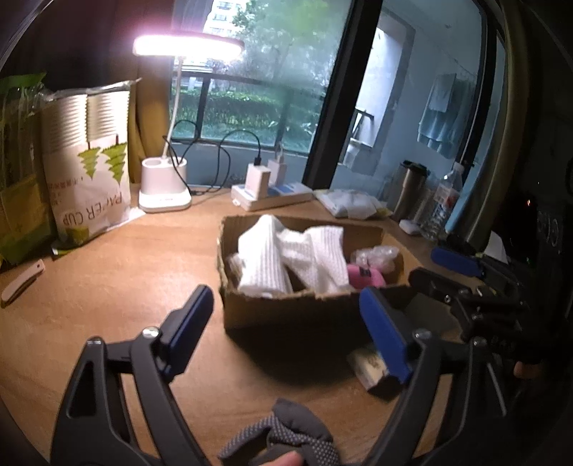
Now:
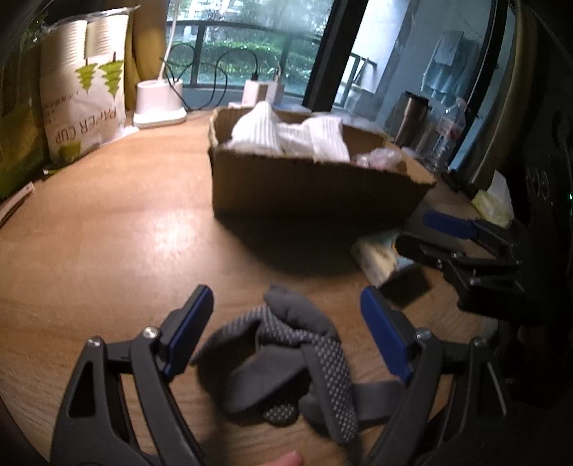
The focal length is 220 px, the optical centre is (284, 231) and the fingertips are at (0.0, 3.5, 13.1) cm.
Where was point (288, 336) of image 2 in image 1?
[292, 439]
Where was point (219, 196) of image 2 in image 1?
[230, 319]
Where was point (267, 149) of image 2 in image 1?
[273, 291]
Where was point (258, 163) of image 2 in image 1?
[265, 302]
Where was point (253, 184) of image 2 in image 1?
[260, 313]
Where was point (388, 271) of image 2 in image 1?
[377, 378]
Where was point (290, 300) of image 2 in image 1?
[293, 413]
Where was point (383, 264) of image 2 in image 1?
[373, 373]
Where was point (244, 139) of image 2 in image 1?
[252, 280]
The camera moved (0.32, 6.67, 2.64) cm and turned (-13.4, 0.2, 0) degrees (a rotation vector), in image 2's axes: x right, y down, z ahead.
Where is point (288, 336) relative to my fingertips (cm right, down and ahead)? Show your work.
Match in image 1: (292, 439)
Lens distortion: too large to triangulate
Estimated depth ≈ 11.5 cm
Right of the camera ≈ 0.2 cm
Down from the camera ≈ 6.0 cm
From the fingertips = (right, down, depth) − fingertips = (0.2, 6.0, 11.5) − (0.0, 3.5, 13.1) = (0.2, 2.5, -1.6) cm
Would closing now pinch that exact spot? no
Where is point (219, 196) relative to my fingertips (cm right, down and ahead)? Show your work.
Match in image 1: (230, 319)
Lens distortion: too large to triangulate
Estimated depth ≈ 17.8 cm
Right of the camera ≈ -5.5 cm
Down from the camera ≈ -3.0 cm
From the fingertips = (right, down, depth) − fingertips = (-5.5, -3.0, 17.8) − (0.0, 3.5, 13.1) = (-5.5, -6.5, 4.7) cm
Would closing now pinch that exact spot? no
